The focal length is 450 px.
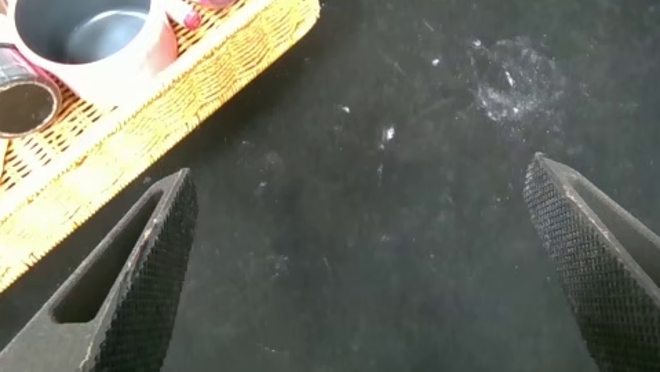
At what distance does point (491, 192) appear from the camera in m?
0.306

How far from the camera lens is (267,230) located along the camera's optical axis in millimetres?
294

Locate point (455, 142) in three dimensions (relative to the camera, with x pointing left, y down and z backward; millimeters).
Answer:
(-88, -31, -315)

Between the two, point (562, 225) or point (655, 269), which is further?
point (562, 225)

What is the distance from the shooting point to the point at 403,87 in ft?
1.070

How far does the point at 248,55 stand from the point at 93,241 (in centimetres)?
16.0

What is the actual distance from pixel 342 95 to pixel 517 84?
12.9cm

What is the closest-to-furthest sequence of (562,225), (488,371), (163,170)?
(562,225) < (488,371) < (163,170)

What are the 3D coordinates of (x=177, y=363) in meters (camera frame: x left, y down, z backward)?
(0.094, 0.109, -0.270)

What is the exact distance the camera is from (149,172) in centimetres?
30.3

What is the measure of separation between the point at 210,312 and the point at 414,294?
13.0 centimetres

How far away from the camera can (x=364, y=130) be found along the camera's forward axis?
0.316m

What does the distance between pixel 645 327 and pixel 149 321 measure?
3.57 inches

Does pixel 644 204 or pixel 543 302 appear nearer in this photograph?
pixel 543 302

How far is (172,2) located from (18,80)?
0.117 m

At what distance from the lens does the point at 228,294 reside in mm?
282

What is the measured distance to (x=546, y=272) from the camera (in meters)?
0.291

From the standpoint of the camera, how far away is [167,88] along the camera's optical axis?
0.256 metres

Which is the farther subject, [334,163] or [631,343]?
[334,163]

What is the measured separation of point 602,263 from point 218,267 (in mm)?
239

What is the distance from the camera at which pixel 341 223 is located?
0.297 meters

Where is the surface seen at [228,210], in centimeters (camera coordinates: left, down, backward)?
(6.8, 1.6, -29.8)

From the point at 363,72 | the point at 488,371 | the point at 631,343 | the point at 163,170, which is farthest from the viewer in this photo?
the point at 363,72
